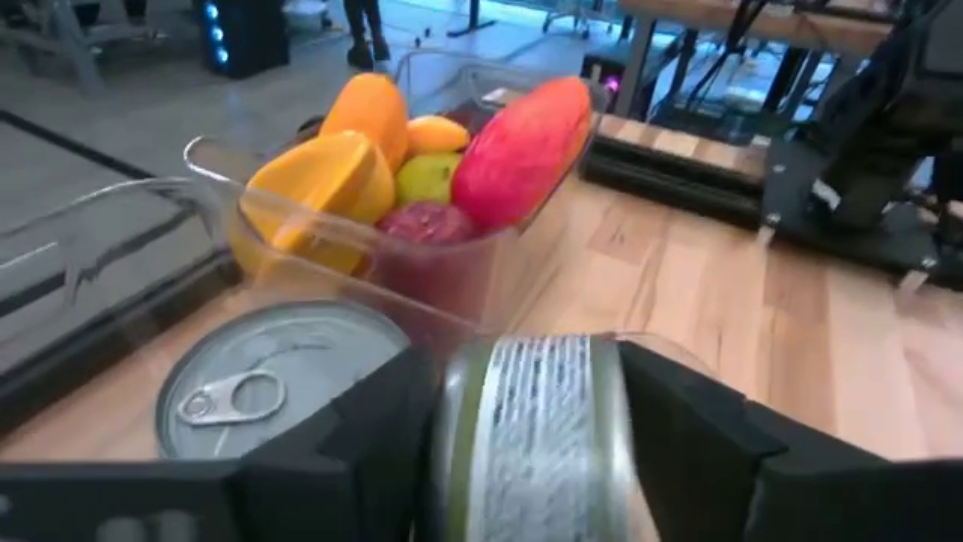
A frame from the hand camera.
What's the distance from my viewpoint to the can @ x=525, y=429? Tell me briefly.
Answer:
7.8 cm from the camera.
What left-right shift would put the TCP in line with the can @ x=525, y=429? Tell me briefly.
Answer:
Should be 0.3 cm left.
